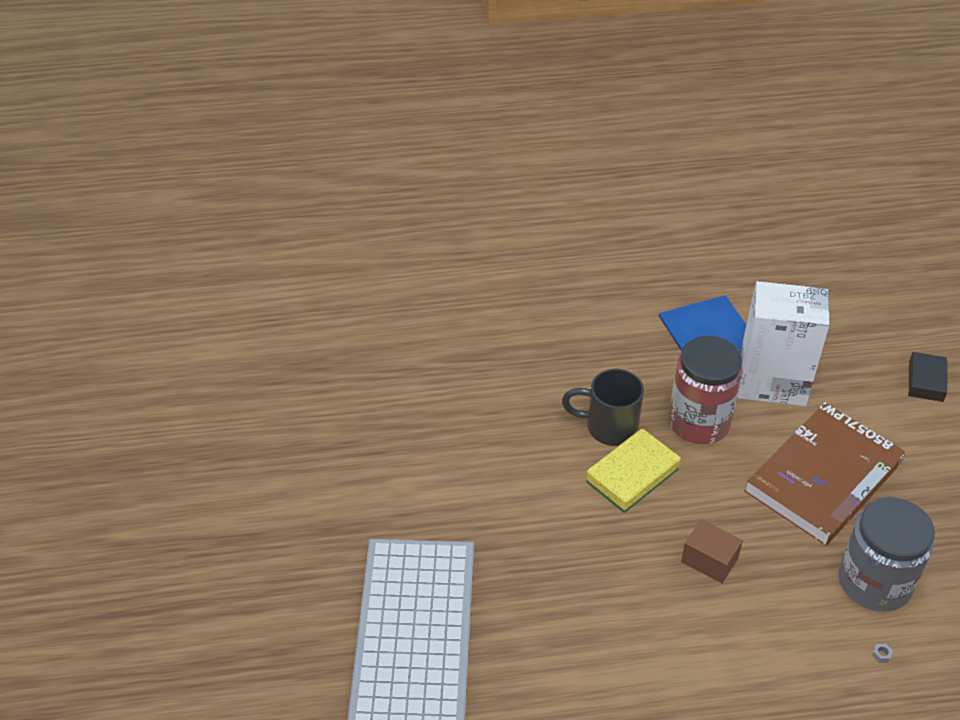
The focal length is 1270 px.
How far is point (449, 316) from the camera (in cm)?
186.3
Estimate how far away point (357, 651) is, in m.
1.47
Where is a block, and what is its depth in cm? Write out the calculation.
Pixel: (711, 551)
Edges: (688, 538), (734, 563)
Apparent size = sqrt((734 - 688)**2 + (563 - 538)**2) = 52 px
Real size ~ 6.1 cm
Distance from the camera = focal length * real size / apparent size = 1270 * 6.1 / 52 = 149.0 cm
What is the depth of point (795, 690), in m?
1.46
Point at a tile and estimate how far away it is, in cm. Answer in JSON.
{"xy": [705, 322], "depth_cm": 184.5}
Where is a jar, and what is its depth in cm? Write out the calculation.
Pixel: (886, 554)
Edges: (864, 606), (909, 501)
Apparent size = sqrt((909 - 864)**2 + (606 - 501)**2) = 114 px
Real size ~ 13.8 cm
Distance from the camera = focal length * real size / apparent size = 1270 * 13.8 / 114 = 153.7 cm
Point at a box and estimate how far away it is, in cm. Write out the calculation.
Pixel: (927, 377)
Edges: (909, 376), (946, 377)
Apparent size = sqrt((946 - 909)**2 + (377 - 376)**2) = 37 px
Real size ~ 5.0 cm
Distance from the camera = focal length * real size / apparent size = 1270 * 5.0 / 37 = 171.6 cm
